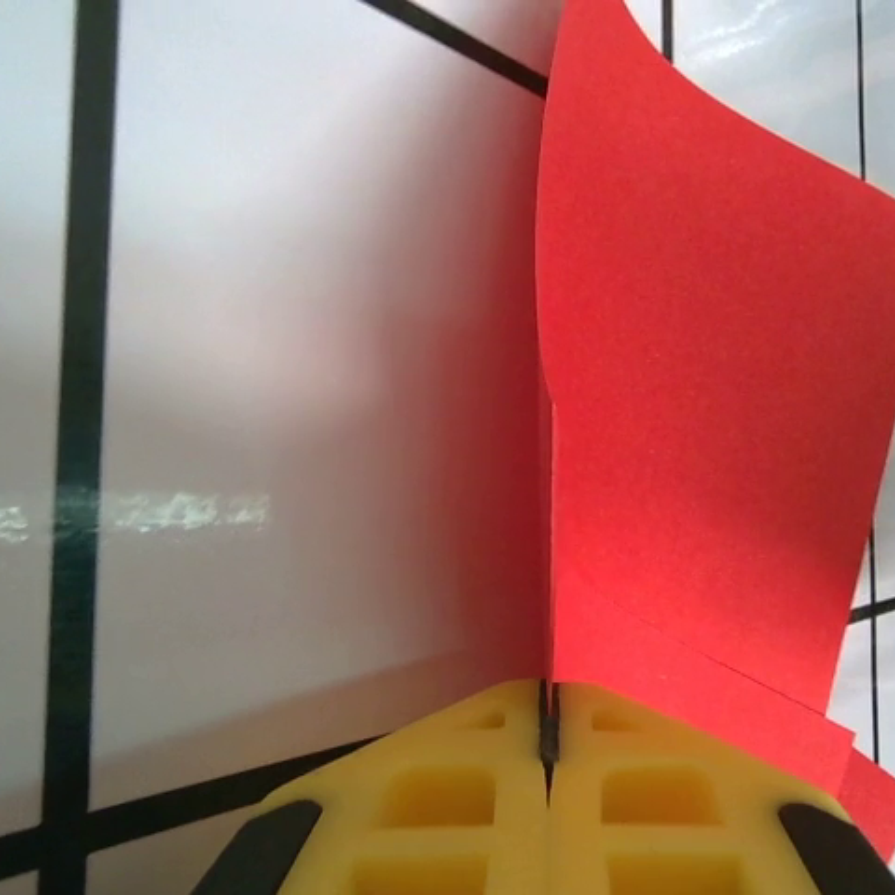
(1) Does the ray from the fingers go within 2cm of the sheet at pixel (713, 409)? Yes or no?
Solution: No
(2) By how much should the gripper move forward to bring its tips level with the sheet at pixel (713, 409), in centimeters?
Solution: 5.8
